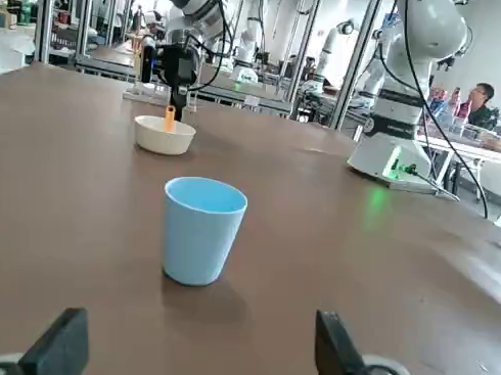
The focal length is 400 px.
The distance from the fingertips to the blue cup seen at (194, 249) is 0.197 meters.
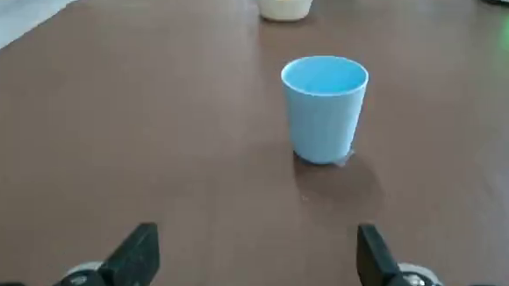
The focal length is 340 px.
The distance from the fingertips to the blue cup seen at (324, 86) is 0.196 meters.
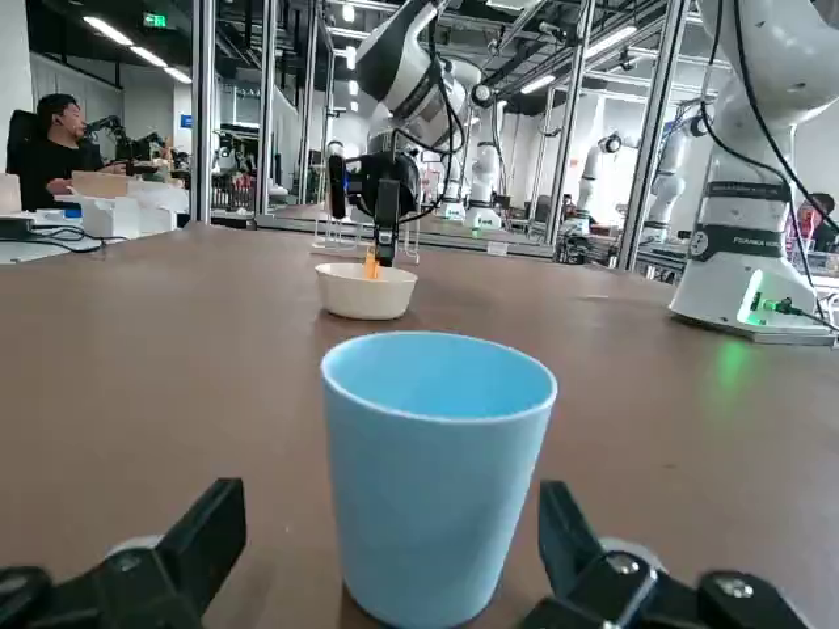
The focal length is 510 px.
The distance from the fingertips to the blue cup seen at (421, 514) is 0.012 meters.
